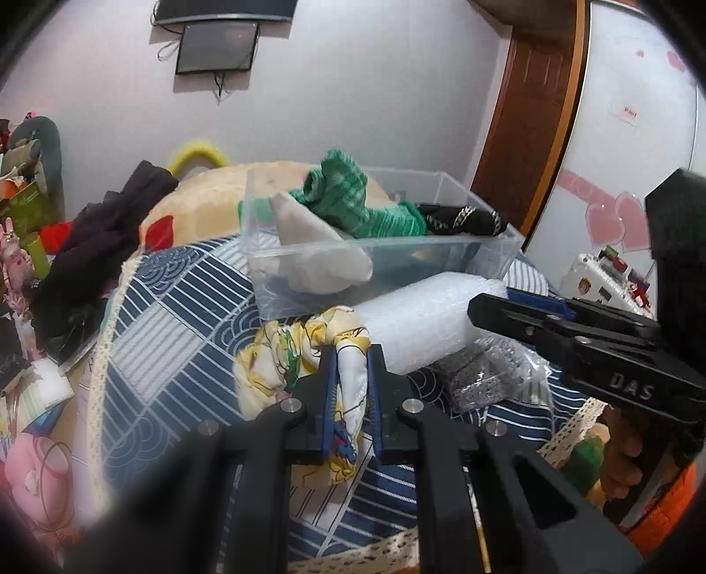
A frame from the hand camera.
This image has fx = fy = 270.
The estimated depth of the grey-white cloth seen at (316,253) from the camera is 18.0 cm.
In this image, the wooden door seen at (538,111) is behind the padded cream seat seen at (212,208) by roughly 85.8 cm.
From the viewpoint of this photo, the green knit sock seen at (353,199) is 17.4 cm away.
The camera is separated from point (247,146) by 129.0 cm.
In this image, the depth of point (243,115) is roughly 116.5 cm.
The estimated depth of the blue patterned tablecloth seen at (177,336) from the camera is 18.6 cm.
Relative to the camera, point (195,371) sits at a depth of 16.9 cm.
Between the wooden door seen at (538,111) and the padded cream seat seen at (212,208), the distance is 220.2 cm.
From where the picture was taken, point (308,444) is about 6.8 cm away.
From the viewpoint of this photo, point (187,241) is 46.5 cm away.
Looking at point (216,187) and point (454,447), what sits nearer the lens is point (454,447).
